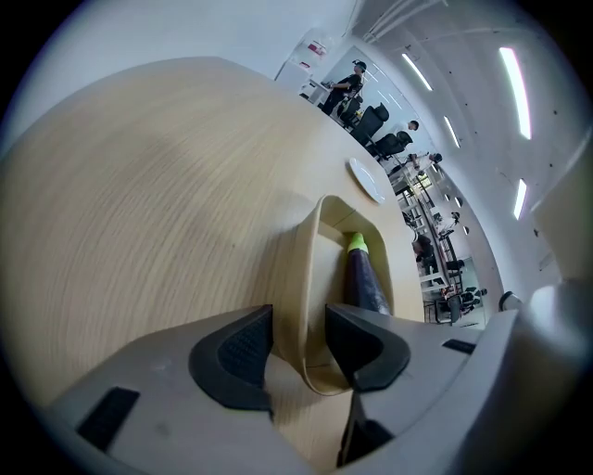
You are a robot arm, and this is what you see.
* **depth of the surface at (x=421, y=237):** 1.229 m
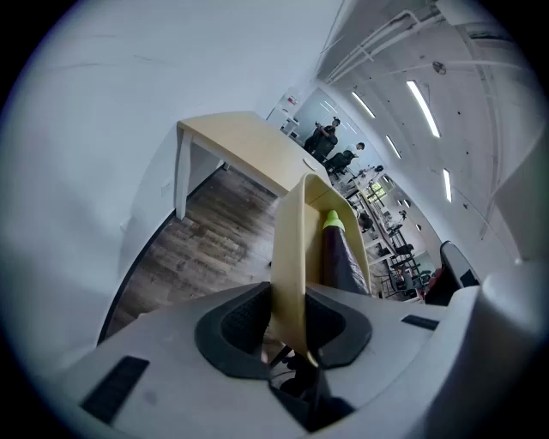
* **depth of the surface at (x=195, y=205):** 1.017 m
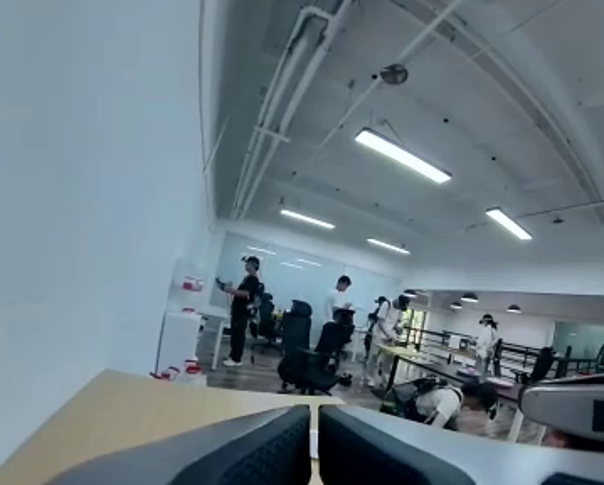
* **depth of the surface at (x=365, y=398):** 2.824 m
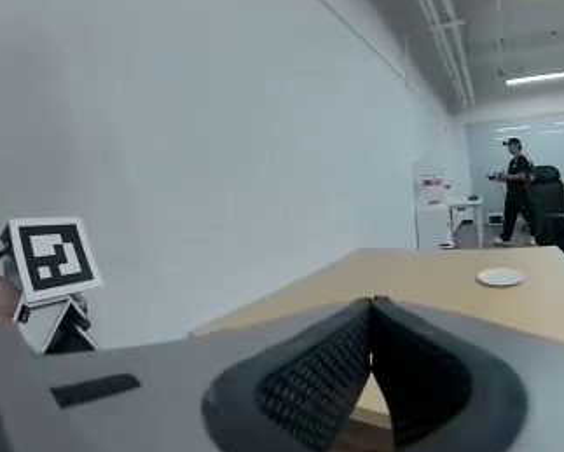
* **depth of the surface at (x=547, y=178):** 1.561 m
